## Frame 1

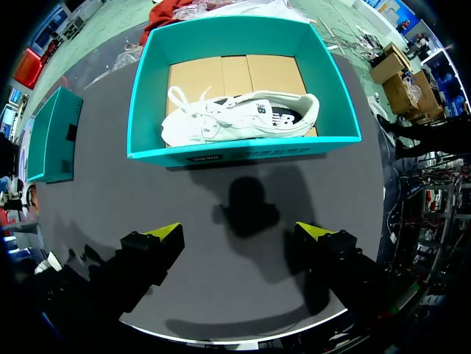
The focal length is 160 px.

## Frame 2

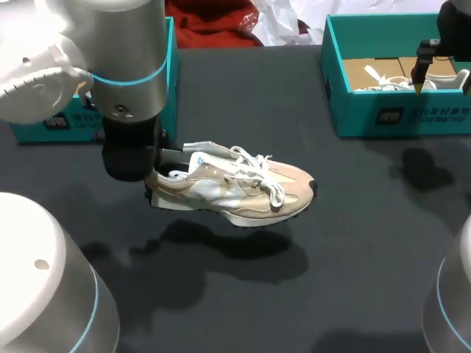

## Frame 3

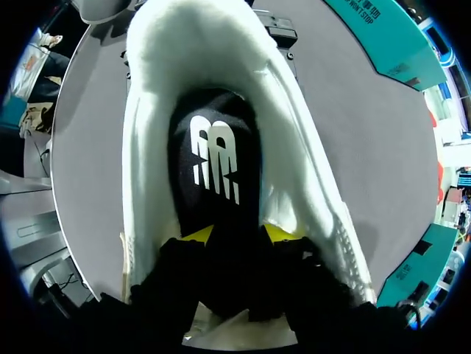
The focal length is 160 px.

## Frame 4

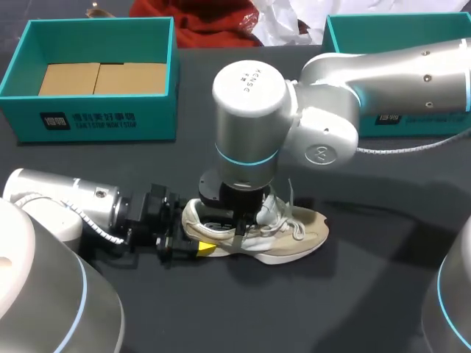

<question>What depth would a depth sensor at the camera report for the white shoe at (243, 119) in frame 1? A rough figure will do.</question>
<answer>22 cm from the camera.</answer>
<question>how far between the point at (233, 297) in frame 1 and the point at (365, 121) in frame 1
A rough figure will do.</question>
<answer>Around 63 cm, point to point.</answer>
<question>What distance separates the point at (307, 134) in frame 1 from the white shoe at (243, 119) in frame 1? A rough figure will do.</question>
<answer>My estimate is 19 cm.</answer>
